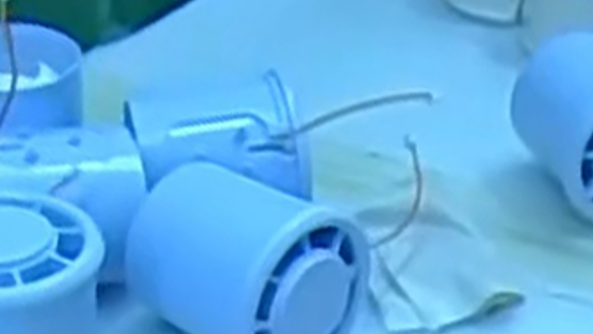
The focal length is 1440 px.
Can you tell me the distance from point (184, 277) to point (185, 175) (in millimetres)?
35

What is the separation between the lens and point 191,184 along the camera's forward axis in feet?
1.500

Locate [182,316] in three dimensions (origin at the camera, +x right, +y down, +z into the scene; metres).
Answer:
(-0.035, 0.046, 0.442)

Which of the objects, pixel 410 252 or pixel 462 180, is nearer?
pixel 410 252

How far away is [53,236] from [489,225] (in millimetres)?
182

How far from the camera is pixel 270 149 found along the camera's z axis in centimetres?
47.0

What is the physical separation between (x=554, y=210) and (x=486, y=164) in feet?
0.139

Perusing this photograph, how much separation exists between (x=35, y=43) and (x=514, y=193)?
184 mm

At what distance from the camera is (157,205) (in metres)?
0.455

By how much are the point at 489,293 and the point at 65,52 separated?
0.170 meters

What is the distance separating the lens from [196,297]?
1.448 feet

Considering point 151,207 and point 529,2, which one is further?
point 529,2

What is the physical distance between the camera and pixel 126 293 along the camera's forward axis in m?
0.453

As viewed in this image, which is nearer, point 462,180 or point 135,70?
point 462,180

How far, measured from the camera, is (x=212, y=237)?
447mm

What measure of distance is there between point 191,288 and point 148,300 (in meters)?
0.015

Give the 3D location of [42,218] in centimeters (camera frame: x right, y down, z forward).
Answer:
(-7.2, 1.4, 40.5)

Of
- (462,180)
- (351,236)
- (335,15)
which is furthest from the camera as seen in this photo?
(335,15)

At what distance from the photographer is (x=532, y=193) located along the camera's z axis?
1.757 ft

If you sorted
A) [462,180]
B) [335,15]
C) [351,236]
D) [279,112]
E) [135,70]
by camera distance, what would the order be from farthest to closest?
[335,15]
[135,70]
[462,180]
[279,112]
[351,236]

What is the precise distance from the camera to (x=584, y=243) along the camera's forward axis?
50.8 centimetres

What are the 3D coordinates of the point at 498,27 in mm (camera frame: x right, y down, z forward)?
(92, -63, 668)

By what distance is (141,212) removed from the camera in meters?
0.454
